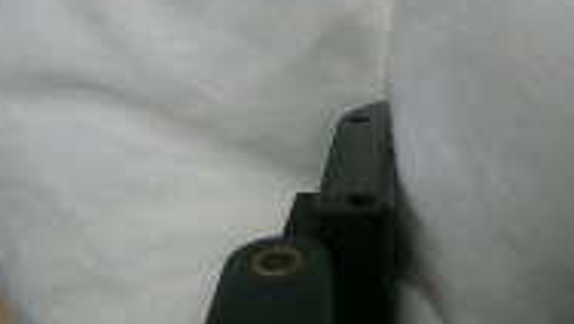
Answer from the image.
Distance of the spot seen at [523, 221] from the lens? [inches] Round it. 3
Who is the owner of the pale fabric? The photo does not show who owns the fabric, so this cannot be determined.
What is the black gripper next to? The black gripper is next to pale, softly creased fabric.
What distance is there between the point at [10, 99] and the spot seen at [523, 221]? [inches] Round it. 4
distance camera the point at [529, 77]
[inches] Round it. 3
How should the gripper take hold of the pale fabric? It should pinch a fold of the fabric gently and lift slowly, so that the material does not snag or tear.
